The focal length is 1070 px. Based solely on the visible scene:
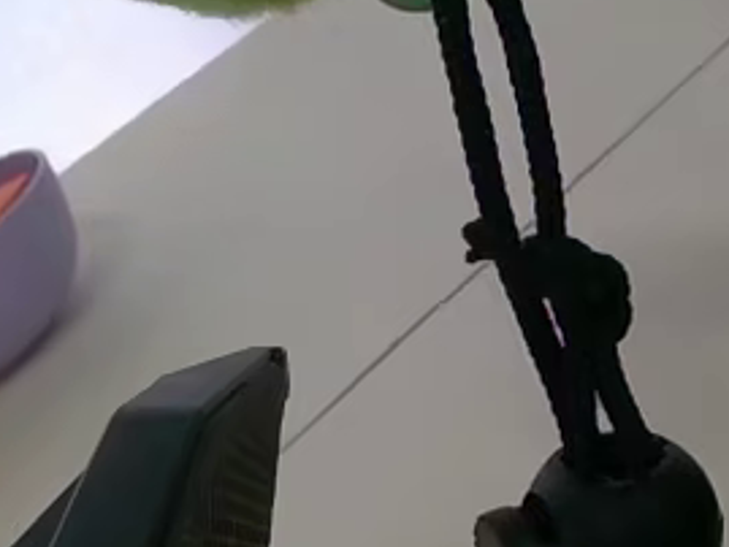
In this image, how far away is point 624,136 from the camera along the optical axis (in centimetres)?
34.6

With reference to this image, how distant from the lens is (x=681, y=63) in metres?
0.369

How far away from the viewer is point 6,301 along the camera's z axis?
43.2 centimetres

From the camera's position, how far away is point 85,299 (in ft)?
1.541

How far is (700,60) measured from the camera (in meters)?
0.362

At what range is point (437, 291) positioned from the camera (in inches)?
12.77

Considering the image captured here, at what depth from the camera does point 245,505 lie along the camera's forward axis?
9.1cm

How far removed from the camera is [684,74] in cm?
36.0

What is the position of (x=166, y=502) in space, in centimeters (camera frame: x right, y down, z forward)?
(-1.3, 1.5, 7.1)

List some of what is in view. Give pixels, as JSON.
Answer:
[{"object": "round black cord stopper", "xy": [600, 532]}]

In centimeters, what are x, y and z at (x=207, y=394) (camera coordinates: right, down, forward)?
(-1.2, 1.0, 8.6)
